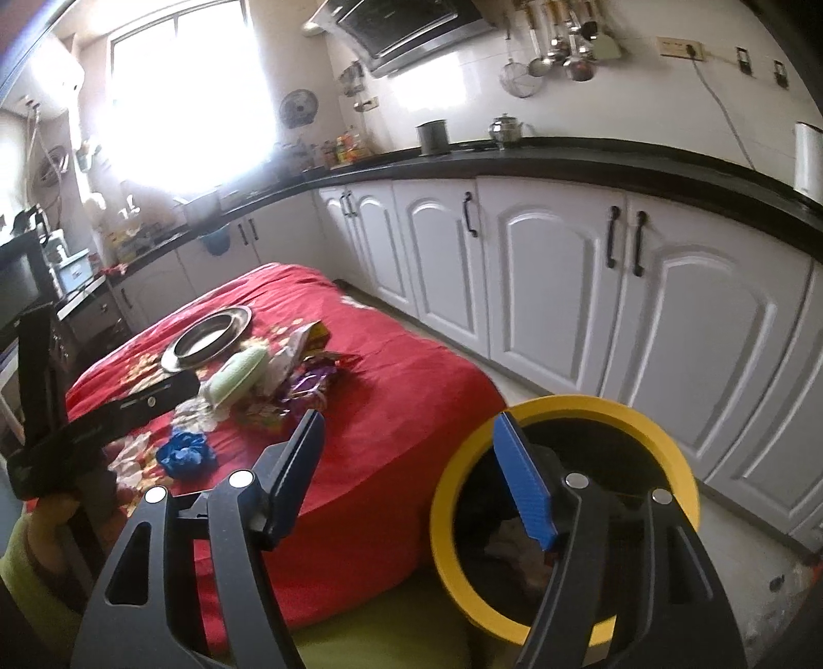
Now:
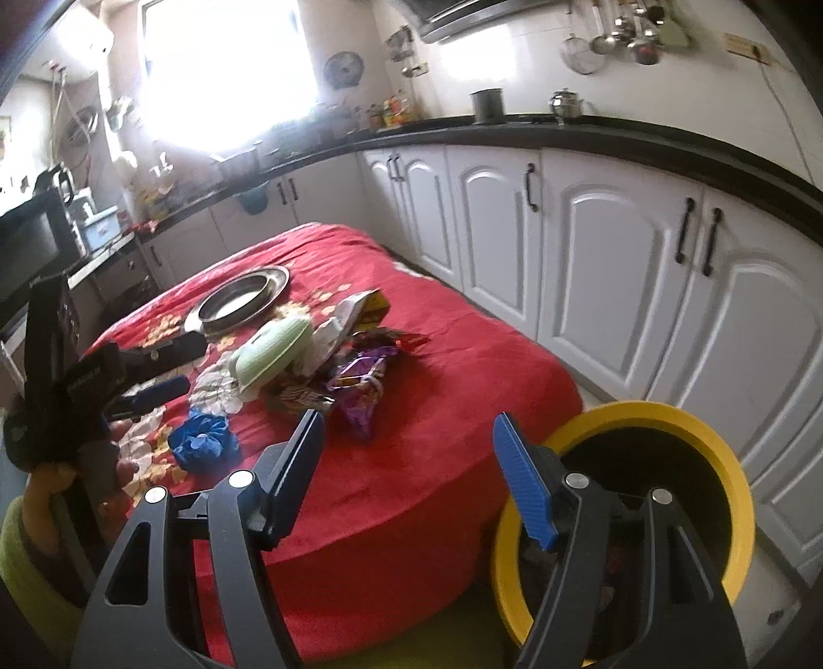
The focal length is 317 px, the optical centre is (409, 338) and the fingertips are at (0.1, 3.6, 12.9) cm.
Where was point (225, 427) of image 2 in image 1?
[203, 441]
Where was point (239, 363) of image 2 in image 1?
[211, 389]
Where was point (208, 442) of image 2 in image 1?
[190, 453]
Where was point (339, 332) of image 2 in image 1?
[291, 358]
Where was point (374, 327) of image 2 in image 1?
[319, 352]
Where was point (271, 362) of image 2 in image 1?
[236, 385]
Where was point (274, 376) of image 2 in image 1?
[241, 397]
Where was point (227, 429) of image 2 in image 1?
[205, 443]
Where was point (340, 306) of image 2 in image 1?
[292, 337]
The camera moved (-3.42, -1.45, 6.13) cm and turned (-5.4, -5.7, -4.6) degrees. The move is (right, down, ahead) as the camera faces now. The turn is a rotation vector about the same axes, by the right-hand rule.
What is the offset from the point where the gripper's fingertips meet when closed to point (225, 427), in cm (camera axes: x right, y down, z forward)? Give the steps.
In image 1: (203, 441)
Lens distortion: too large to triangulate
Estimated depth ≈ 24.3 cm
Right of the camera ≈ -16.7 cm
Down from the camera ≈ 8.1 cm
Offset = (right, down, depth) − fingertips = (-16.7, 8.1, 24.3) − (0.1, 3.6, 12.9) = (-16.8, 4.5, 11.4) cm
Would closing now pinch that exact spot? no
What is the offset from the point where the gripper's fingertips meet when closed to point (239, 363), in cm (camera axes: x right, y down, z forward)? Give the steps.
In image 1: (211, 389)
Lens distortion: too large to triangulate
Estimated depth ≈ 24.5 cm
Right of the camera ≈ -14.7 cm
Down from the camera ≈ 2.2 cm
Offset = (right, down, depth) − fingertips = (-14.7, 2.2, 24.5) − (0.1, 3.6, 12.9) = (-14.8, -1.4, 11.6) cm
Would closing now pinch that exact spot? no
